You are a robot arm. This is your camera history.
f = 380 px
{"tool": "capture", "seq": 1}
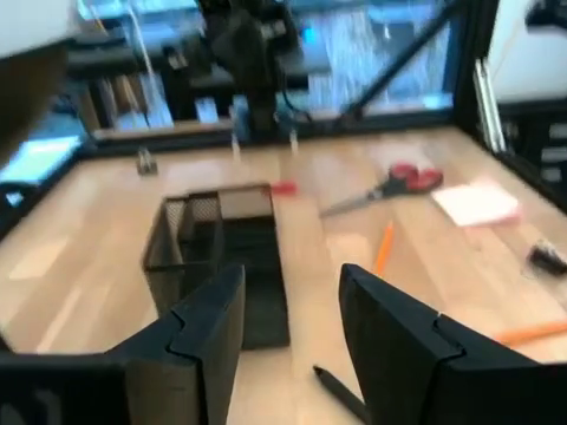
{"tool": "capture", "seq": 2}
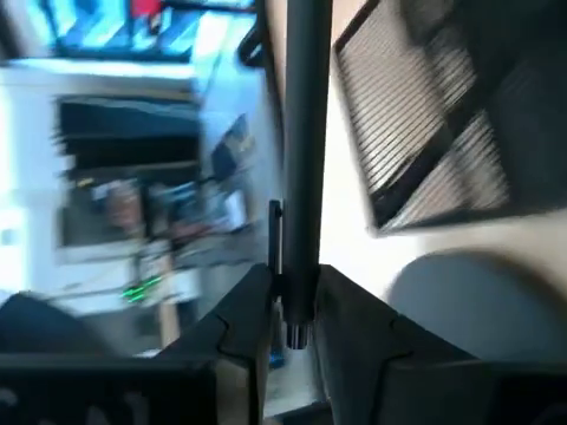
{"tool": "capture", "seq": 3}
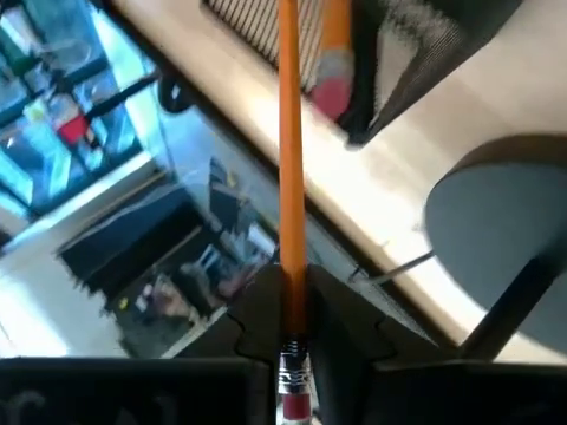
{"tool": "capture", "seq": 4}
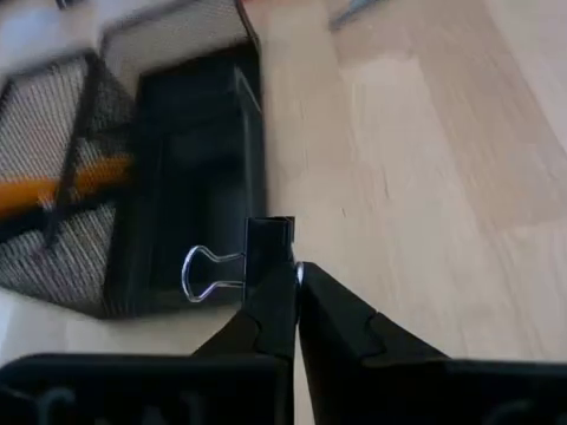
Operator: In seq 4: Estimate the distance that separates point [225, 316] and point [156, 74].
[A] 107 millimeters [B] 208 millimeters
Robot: [B] 208 millimeters
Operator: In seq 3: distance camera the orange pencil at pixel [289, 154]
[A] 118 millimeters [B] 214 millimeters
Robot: [A] 118 millimeters
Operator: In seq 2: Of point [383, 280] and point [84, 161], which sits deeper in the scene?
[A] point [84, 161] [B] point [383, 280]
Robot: [A] point [84, 161]
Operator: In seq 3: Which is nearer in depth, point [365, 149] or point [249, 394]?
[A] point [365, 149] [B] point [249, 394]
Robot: [B] point [249, 394]
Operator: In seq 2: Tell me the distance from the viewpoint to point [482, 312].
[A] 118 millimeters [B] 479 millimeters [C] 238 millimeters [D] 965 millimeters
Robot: [C] 238 millimeters
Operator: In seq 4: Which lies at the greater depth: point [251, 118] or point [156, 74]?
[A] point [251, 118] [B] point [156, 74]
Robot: [B] point [156, 74]
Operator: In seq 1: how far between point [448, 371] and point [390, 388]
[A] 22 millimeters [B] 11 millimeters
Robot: [A] 22 millimeters
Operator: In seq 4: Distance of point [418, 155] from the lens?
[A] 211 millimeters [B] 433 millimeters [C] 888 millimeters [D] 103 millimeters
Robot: [A] 211 millimeters
